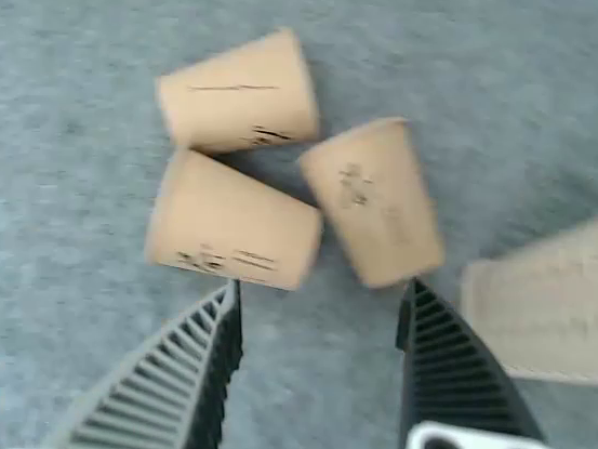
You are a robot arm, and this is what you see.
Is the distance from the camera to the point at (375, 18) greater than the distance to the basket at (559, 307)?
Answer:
Yes.
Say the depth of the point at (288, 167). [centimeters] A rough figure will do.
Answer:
34 centimeters.
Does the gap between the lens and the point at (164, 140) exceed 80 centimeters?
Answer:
No.
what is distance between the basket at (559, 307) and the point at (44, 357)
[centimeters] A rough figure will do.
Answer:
28 centimeters.
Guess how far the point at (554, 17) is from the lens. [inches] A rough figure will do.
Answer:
16 inches.
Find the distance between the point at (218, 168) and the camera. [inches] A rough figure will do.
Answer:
11 inches.
